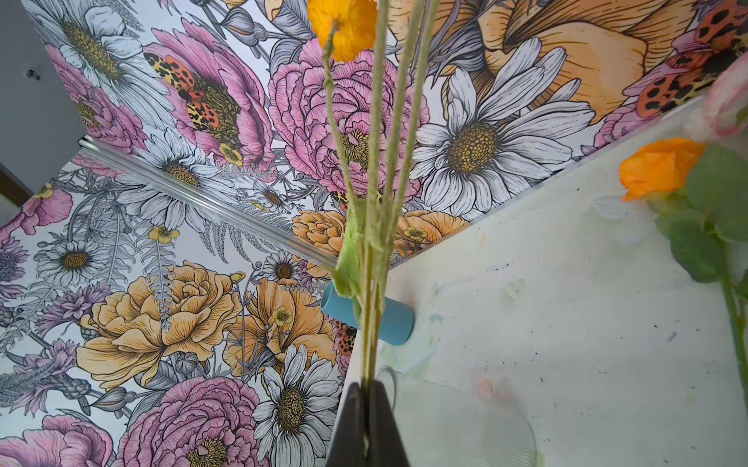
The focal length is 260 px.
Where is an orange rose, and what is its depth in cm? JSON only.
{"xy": [653, 172], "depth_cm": 28.5}
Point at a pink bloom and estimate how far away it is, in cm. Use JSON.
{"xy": [227, 93], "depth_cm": 51.4}
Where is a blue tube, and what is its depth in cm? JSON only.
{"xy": [396, 325], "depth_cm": 60.4}
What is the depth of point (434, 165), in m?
0.53
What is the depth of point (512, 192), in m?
0.53
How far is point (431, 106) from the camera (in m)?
0.43
